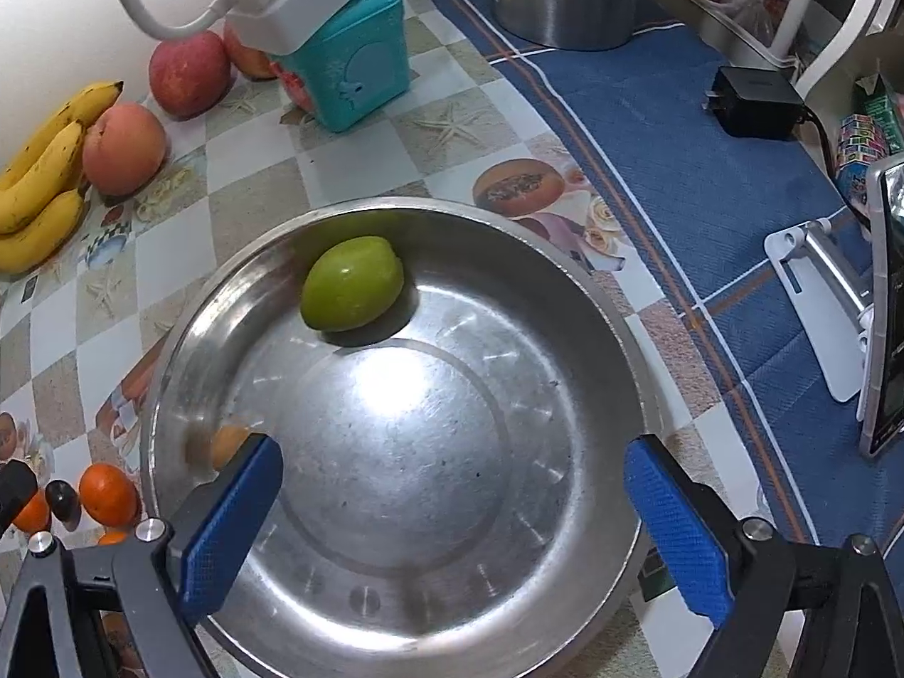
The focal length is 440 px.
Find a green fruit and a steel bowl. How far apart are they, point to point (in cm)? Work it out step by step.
Green fruit: at (354, 282), depth ≈ 18.8 cm
Steel bowl: at (445, 542), depth ≈ 17.5 cm
Gap in the image plane ≈ 12.2 cm
Depth gap = 18.8 - 17.5 = 1.3 cm
Distance = sqrt(gap in the image plane^2 + depth gap^2) = sqrt(12.2^2 + 1.3^2) = 12.3 cm
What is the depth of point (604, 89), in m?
0.263
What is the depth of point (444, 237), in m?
0.202
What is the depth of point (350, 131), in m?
0.263
